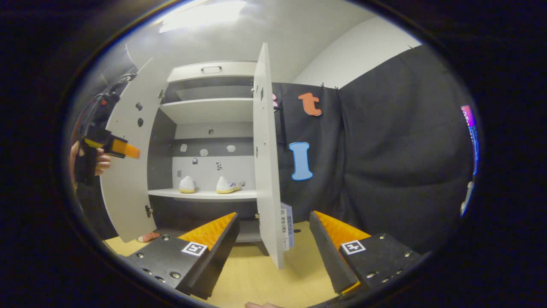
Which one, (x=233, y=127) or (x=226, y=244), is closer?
(x=226, y=244)

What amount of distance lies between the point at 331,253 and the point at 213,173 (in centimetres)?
77.1

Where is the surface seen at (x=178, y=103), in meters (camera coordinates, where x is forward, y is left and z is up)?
(0.483, 0.449, 0.284)

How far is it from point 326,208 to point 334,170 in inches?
14.40

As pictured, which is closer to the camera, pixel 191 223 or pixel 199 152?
pixel 191 223

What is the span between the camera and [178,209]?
62.1cm

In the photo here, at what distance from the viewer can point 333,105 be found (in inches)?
43.52

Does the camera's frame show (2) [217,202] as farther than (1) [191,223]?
Yes

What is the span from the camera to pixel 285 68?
1.857m

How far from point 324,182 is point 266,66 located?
0.946 meters

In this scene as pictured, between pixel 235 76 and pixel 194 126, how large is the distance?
42.8 centimetres

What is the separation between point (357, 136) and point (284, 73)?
1.857 meters

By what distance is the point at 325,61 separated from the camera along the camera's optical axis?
1331mm

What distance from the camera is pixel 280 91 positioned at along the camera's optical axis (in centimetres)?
107.9

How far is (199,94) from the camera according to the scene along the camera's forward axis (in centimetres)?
65.0

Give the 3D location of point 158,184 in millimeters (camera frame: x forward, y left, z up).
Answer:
(479, 564, -152)

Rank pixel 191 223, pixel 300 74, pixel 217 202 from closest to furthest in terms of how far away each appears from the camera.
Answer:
1. pixel 191 223
2. pixel 217 202
3. pixel 300 74

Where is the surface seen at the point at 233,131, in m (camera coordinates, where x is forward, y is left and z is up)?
(0.789, 0.249, 0.172)

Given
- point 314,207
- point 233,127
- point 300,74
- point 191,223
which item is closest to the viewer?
point 191,223

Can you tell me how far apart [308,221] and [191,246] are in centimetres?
106.2

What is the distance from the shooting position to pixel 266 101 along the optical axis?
0.275 metres

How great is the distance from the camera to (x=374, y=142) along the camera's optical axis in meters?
0.815

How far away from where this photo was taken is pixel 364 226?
0.797 metres
